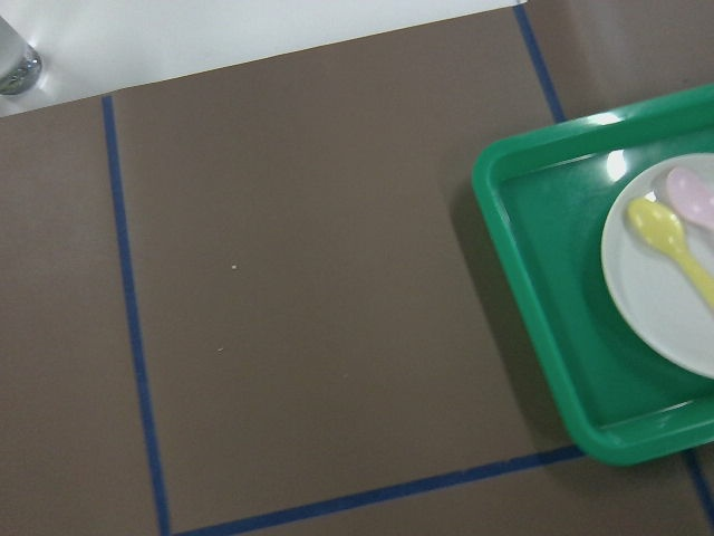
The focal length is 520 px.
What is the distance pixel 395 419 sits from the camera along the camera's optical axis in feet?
1.328

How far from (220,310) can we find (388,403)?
0.157 meters

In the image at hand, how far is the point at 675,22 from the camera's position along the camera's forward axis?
1.576ft

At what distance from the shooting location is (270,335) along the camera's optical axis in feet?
1.390

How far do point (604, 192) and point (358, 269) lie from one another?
0.217 metres

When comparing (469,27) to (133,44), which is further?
(133,44)

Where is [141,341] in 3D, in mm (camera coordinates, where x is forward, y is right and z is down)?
(426, -178, 57)

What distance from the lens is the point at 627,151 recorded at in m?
0.444

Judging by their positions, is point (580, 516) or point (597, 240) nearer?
point (580, 516)

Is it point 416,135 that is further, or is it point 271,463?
point 416,135

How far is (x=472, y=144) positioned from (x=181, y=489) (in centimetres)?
37.0

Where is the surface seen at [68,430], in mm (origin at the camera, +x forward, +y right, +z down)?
(411, -229, 126)

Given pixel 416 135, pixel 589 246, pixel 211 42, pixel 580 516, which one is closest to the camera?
pixel 580 516

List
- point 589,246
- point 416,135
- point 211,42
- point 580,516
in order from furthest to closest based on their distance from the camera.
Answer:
point 211,42 → point 416,135 → point 589,246 → point 580,516

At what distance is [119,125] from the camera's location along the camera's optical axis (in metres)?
0.473

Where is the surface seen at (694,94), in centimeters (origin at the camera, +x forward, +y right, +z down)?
(42.0, 27.4, -14.4)

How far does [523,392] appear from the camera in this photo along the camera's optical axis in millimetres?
405

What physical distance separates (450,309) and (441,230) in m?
0.068

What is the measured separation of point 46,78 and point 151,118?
7.18 inches

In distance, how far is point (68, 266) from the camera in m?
0.443

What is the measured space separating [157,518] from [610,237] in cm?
41.7

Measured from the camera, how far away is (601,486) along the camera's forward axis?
38.7cm

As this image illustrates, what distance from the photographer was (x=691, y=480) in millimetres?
385
